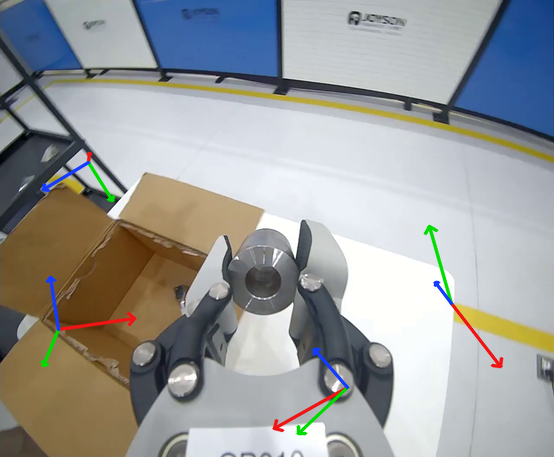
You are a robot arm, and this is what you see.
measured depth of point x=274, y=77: 2.01 m
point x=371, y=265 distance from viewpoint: 0.51 m
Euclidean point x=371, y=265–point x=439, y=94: 2.00 m
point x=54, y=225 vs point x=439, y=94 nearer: point x=54, y=225
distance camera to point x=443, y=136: 1.65 m
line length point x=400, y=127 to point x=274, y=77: 1.29 m
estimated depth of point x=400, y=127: 1.73 m
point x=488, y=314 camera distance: 1.00 m
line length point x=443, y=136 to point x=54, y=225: 2.39 m
